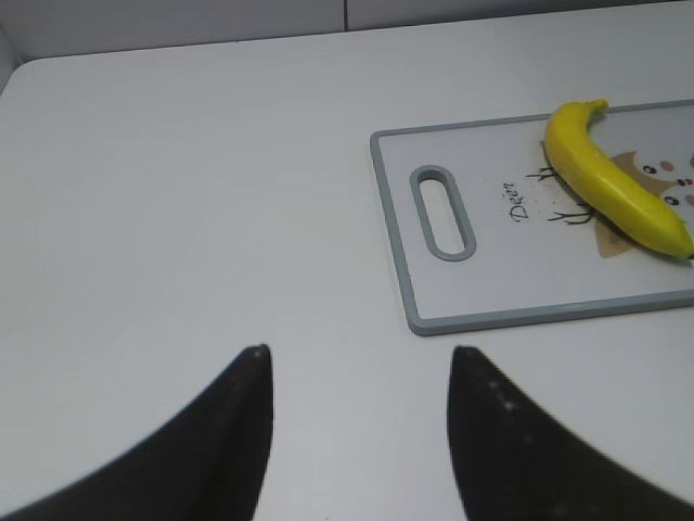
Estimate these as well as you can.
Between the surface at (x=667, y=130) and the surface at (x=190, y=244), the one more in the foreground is the surface at (x=190, y=244).
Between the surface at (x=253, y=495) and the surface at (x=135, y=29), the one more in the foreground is the surface at (x=253, y=495).
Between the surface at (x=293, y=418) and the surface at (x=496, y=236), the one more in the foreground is the surface at (x=293, y=418).
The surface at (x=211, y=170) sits fifty centimetres from the camera.
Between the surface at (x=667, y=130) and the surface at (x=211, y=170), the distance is forty-three centimetres.
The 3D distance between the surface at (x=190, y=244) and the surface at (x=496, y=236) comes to twenty-five centimetres.
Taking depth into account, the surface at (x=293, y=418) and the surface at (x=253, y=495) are twenty-five centimetres apart.
